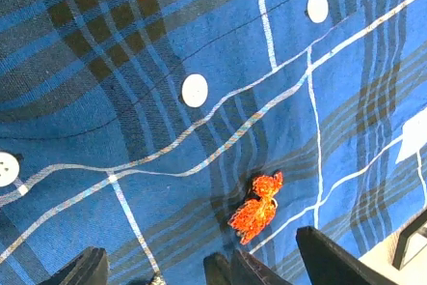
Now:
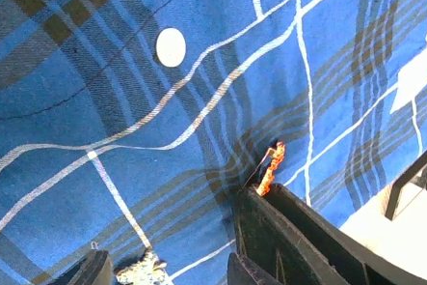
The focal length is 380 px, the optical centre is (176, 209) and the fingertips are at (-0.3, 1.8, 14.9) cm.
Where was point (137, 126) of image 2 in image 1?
[156, 155]
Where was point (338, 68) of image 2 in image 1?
[344, 117]
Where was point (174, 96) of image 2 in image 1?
[194, 132]
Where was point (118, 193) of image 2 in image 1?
[132, 217]
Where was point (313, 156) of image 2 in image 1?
[323, 198]
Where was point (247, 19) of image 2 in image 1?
[263, 70]
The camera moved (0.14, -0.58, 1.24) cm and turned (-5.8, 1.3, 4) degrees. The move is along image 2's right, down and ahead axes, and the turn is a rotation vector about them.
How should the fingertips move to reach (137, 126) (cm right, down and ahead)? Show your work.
In image 1: (156, 155)
Lens distortion: small
Without the rotation = (156, 155) rotated by (5.8, -1.3, -4) degrees = (142, 117)
Parallax in y = 117 - 126 = -9 px, too small to triangulate
Depth by eye ≈ 13.6 cm
Right of the camera = (x - centre x) × depth / focal length = (137 - 176) × 13.6 / 380 = -1.4 cm
Down from the camera = (y - centre y) × depth / focal length = (126 - 209) × 13.6 / 380 = -3.0 cm
Offset = (right, down, depth) - fingertips = (-1.4, -3.0, 13.6) - (-0.3, 1.8, 14.9) = (-1.1, -4.8, -1.3) cm
Is that point where the fingertips would close? no
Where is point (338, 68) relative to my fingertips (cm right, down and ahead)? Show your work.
In image 1: (344, 117)
Lens distortion: small
Without the rotation = (344, 117) rotated by (5.8, -1.3, -4) degrees = (331, 65)
Parallax in x = 331 - 338 = -7 px, too small to triangulate
Depth by eye ≈ 21.5 cm
Right of the camera ≈ 9.3 cm
Down from the camera ≈ -8.1 cm
Offset = (right, down, depth) - fingertips = (9.3, -8.1, 21.5) - (-0.3, 1.8, 14.9) = (9.6, -9.9, 6.6) cm
Is that point where the fingertips would close? no
